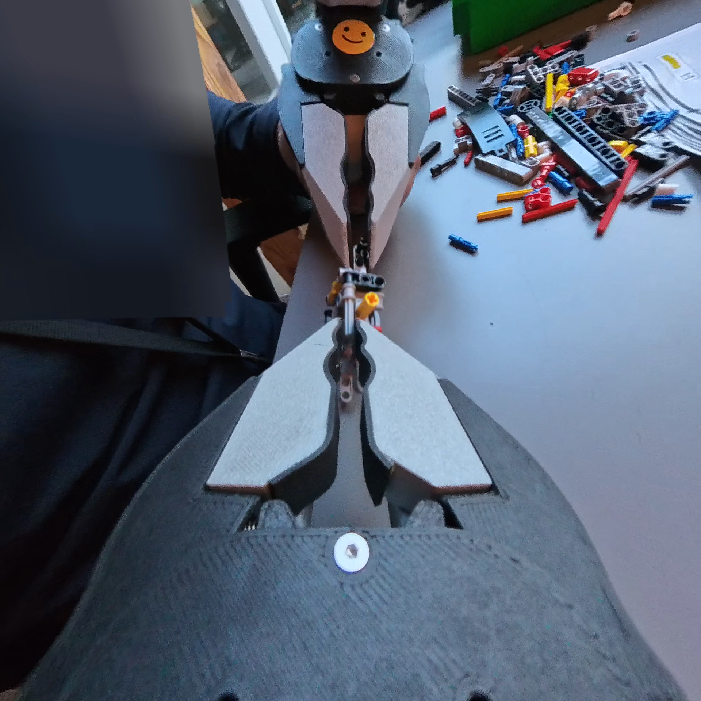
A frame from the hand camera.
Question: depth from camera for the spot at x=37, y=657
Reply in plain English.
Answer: The spot at x=37, y=657 appears at a camera distance of 197 mm.

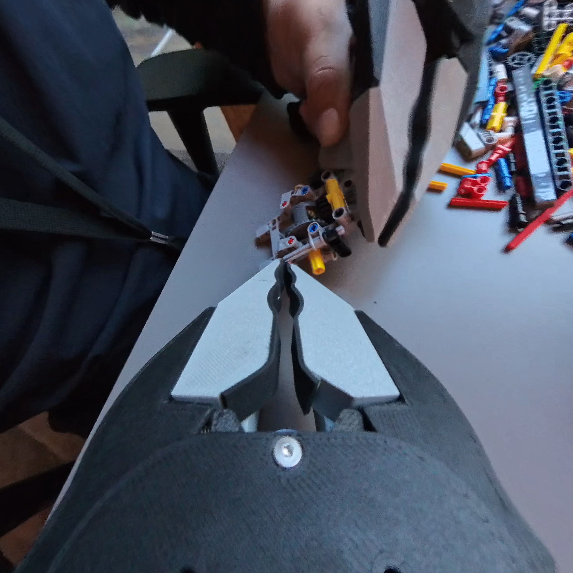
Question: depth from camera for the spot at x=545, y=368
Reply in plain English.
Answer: The spot at x=545, y=368 appears at a camera distance of 123 mm.

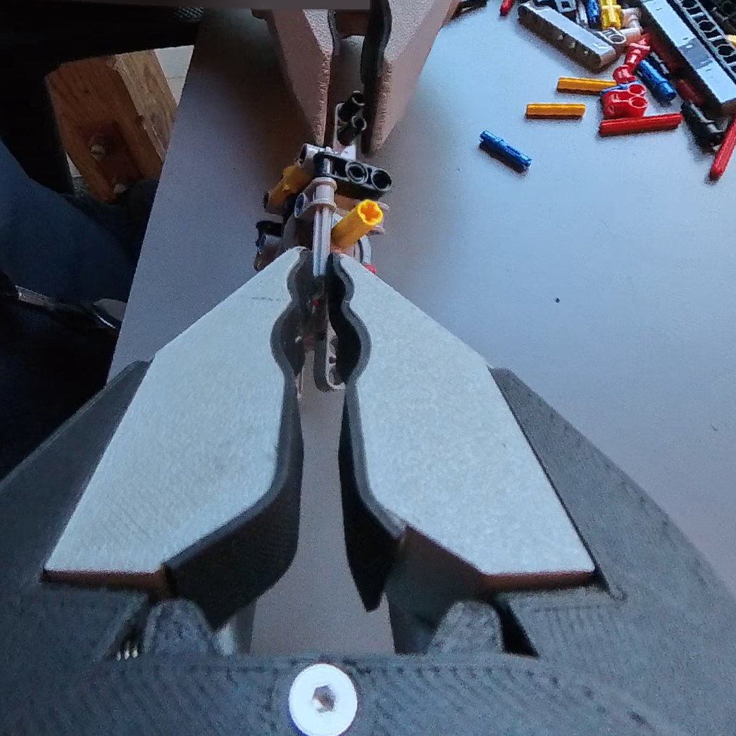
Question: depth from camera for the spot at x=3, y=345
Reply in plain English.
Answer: The spot at x=3, y=345 appears at a camera distance of 204 mm.

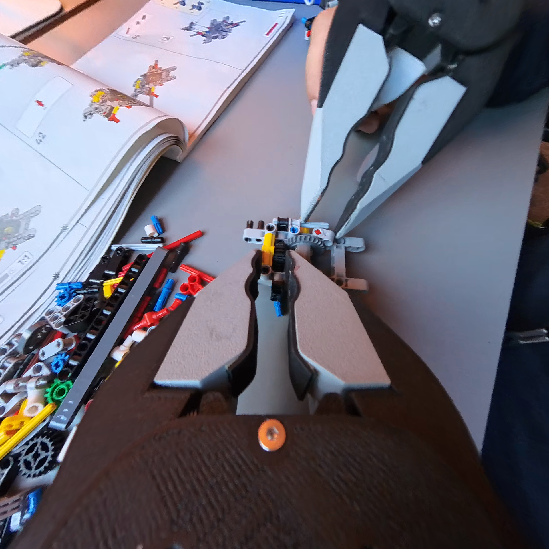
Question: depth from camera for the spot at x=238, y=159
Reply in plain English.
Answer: The spot at x=238, y=159 appears at a camera distance of 216 mm.

